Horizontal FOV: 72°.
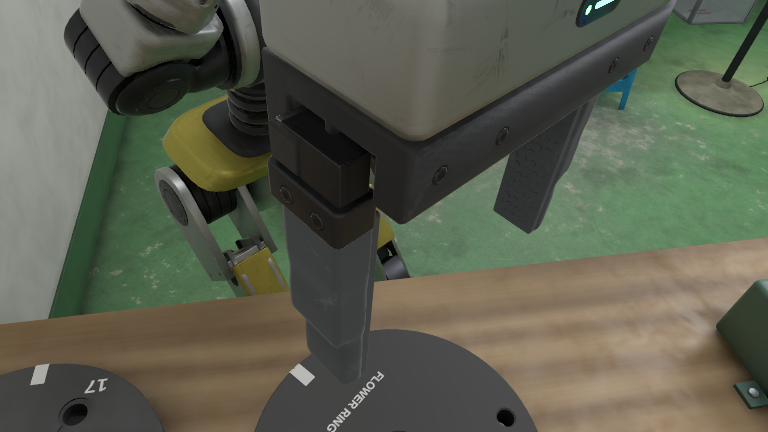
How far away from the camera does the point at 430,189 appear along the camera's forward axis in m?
0.106

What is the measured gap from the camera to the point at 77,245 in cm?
150.3

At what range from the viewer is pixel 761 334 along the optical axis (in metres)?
0.486

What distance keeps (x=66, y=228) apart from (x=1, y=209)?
338 millimetres

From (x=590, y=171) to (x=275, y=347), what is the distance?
6.117 ft

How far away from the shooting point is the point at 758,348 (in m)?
0.491

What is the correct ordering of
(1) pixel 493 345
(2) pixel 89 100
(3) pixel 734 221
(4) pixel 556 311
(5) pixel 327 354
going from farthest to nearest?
(3) pixel 734 221 > (2) pixel 89 100 > (4) pixel 556 311 > (1) pixel 493 345 > (5) pixel 327 354

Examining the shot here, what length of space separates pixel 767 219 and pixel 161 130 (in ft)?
7.616

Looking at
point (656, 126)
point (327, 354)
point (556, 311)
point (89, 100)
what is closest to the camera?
point (327, 354)

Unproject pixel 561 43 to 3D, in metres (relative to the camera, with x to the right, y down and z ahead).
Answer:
(0.037, -0.036, 0.110)

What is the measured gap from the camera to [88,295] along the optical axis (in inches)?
59.68

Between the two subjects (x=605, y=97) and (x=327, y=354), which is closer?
(x=327, y=354)

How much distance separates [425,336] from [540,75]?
0.351 m

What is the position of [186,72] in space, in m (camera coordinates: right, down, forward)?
(-0.182, -0.132, 0.488)

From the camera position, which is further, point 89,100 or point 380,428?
point 89,100

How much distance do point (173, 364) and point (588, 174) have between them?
6.251 ft

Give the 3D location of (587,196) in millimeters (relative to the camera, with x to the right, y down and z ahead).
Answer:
(761, -73, 1980)

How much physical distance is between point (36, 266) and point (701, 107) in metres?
2.694

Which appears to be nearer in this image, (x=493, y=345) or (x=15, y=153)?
(x=493, y=345)

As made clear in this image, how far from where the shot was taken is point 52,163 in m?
1.404

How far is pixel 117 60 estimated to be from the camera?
0.443 m

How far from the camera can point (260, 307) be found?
521 mm

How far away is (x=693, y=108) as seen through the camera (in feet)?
8.143
